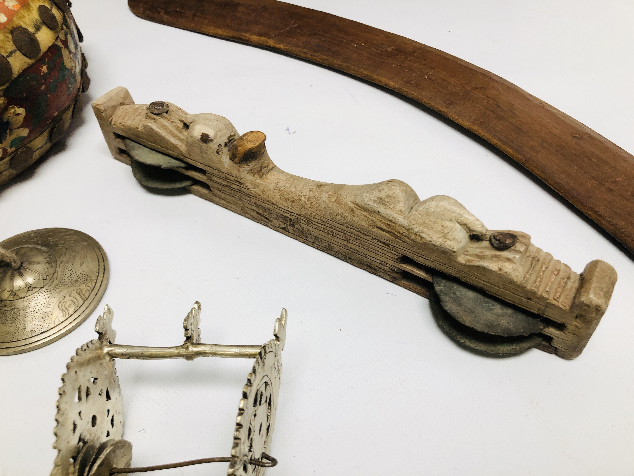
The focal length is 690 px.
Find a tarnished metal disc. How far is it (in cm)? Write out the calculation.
Location: (484, 309)
Edge pixels: (433, 287), (539, 330)
Span in pixels = √((539 - 433)² + (330 - 287)²) = 114 px
Actual span ≈ 5.6 cm
Distance from the camera = focal length · actual span / span in pixels = 690 · 5.6 / 114 = 33.9 cm
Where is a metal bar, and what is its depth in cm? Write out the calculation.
Location: (182, 351)
Edge pixels: (104, 351), (259, 350)
Span in pixels = √((259 - 104)² + (351 - 350)²) = 155 px
Actual span ≈ 7.1 cm
Distance from the camera = focal length · actual span / span in pixels = 690 · 7.1 / 155 = 31.6 cm
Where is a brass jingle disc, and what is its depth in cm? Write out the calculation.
Location: (480, 337)
Edge pixels: (432, 313), (524, 351)
Span in pixels = √((524 - 432)² + (351 - 313)²) = 100 px
Actual span ≈ 5.0 cm
Distance from the camera = focal length · actual span / span in pixels = 690 · 5.0 / 100 = 34.5 cm
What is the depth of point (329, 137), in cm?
45.8
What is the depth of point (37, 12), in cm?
38.3
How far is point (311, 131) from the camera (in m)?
0.461
